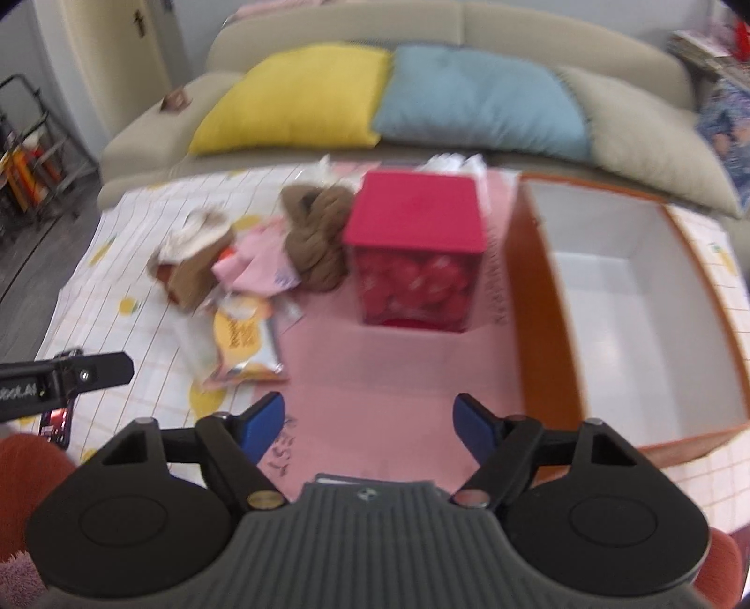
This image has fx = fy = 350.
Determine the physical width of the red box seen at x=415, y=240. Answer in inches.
about 4.5in
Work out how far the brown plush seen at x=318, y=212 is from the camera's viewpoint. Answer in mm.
about 396mm
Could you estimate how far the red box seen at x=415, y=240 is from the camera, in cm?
about 28.6cm
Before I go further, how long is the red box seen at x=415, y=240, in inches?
about 6.3in
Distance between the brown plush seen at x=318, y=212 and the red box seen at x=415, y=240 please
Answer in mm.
about 158mm
